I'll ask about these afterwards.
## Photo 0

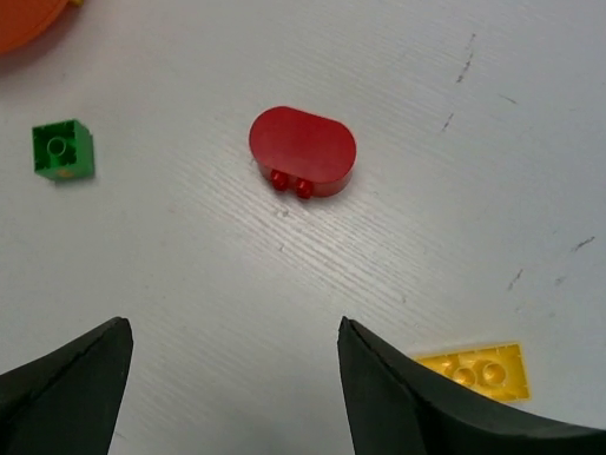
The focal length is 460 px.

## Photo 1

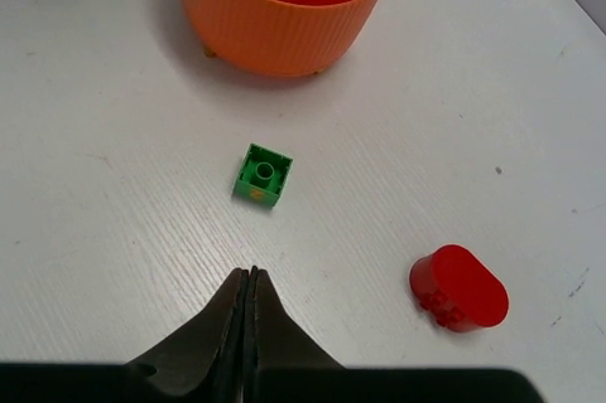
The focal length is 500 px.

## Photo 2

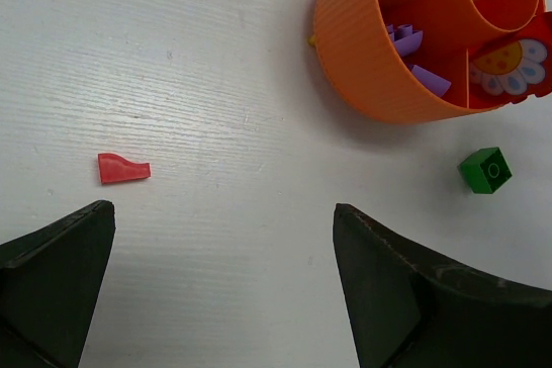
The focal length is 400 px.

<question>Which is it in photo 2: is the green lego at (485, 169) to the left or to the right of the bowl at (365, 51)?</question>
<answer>Right.</answer>
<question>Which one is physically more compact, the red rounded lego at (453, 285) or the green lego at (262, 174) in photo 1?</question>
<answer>The green lego.</answer>
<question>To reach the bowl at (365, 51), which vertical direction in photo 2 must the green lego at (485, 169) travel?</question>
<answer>Up.</answer>
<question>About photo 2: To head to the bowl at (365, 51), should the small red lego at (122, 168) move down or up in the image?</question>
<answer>Up.</answer>
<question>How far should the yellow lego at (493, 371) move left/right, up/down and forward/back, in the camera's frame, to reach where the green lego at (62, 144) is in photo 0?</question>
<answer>25.8 cm to the left, then 14.0 cm up, then 5.3 cm forward.</answer>
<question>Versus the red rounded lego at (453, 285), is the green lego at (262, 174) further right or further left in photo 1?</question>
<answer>Left.</answer>
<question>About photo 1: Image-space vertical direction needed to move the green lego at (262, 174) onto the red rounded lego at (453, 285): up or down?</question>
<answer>Down.</answer>
